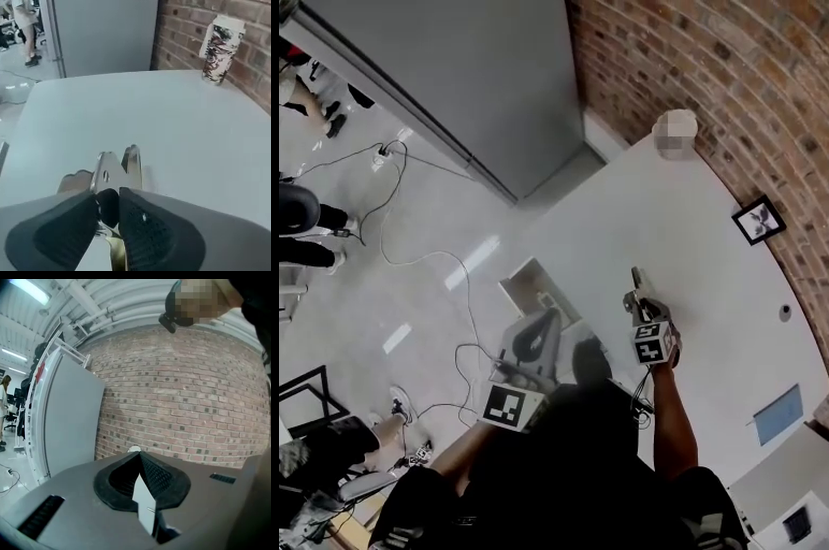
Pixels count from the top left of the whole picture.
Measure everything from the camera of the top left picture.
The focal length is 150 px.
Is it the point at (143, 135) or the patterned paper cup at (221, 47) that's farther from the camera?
The patterned paper cup at (221, 47)
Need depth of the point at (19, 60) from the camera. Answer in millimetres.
Around 2077 mm
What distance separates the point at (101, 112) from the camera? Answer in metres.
Around 0.28 m
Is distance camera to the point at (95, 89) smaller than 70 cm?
Yes
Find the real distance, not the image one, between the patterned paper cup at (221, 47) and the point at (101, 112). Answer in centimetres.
Around 35 cm
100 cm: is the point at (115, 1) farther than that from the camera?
No
